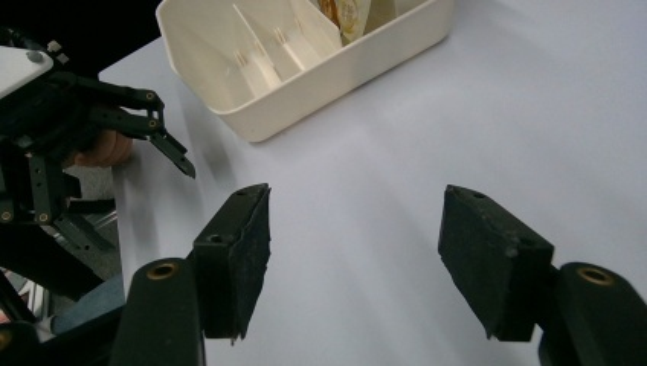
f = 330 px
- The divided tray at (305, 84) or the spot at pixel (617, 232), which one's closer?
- the spot at pixel (617, 232)
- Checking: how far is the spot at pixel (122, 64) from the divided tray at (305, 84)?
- 34.8 centimeters
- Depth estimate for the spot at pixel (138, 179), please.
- 32.9 centimeters
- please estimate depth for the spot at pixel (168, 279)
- 6.4 centimeters
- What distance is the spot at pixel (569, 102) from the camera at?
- 22.8 centimeters
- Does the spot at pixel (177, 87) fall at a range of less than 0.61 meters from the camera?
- yes
